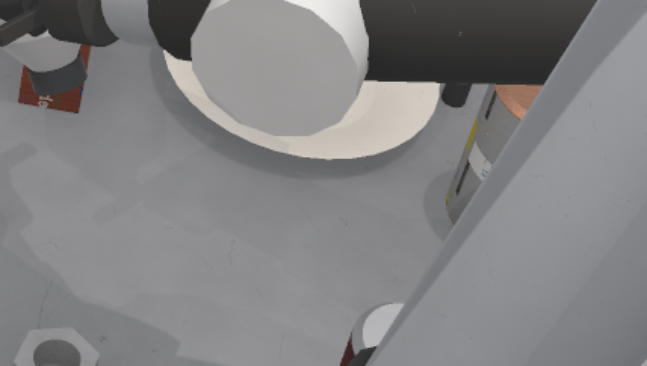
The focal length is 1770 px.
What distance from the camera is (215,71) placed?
772 millimetres

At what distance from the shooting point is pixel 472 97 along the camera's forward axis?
1153 millimetres

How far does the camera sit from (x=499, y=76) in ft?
2.550

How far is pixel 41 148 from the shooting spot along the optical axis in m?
1.035

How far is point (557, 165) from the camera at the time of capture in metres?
0.513

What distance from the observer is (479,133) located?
101.8 cm

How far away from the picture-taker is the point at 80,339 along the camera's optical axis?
0.917 metres

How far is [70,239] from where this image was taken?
0.991 meters

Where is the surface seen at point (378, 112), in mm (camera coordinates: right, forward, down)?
(35, 1112, -44)

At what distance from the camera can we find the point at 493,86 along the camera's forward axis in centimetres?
100.0
